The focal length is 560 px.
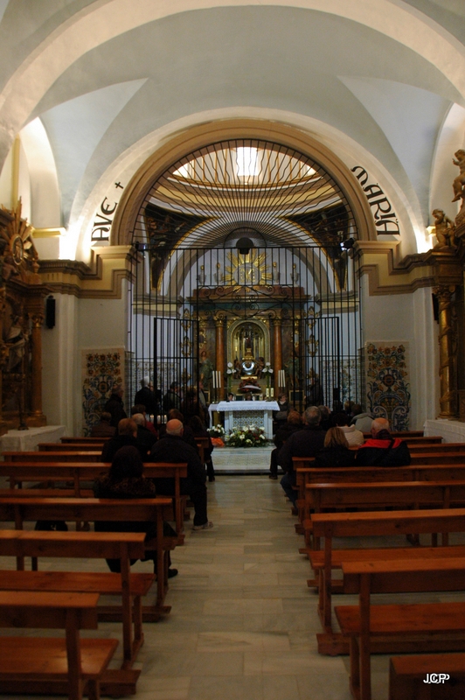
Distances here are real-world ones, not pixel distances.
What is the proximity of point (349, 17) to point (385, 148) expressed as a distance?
3464 mm

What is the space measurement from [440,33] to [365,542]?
5.88 m

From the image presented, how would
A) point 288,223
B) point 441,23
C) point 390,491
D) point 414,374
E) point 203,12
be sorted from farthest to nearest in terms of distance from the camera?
point 288,223 > point 414,374 > point 203,12 > point 441,23 > point 390,491

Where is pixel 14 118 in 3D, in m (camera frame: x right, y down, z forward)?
(-2.77, -2.93, 7.08)

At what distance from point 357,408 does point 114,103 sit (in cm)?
673

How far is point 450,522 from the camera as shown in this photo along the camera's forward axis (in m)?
3.31

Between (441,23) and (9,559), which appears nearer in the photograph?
(9,559)

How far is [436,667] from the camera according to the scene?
205cm

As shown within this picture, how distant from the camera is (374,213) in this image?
11172mm

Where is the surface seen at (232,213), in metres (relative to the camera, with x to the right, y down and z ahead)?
(-0.01, -3.97, 16.31)

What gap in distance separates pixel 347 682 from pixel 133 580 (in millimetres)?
1278

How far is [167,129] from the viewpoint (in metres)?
11.1

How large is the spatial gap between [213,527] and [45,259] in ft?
21.4

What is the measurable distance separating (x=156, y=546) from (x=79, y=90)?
7184 millimetres

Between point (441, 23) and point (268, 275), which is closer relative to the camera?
point (441, 23)

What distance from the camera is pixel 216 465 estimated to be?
32.2 feet

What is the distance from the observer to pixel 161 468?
17.1ft

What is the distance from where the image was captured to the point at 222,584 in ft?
13.7

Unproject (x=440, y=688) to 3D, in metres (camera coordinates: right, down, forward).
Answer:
(0.77, 1.24, 2.05)

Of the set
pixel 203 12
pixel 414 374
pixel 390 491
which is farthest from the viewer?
pixel 414 374

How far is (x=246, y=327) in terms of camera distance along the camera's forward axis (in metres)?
18.0

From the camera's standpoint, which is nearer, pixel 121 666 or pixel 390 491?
pixel 121 666

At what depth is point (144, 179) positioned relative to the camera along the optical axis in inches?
456
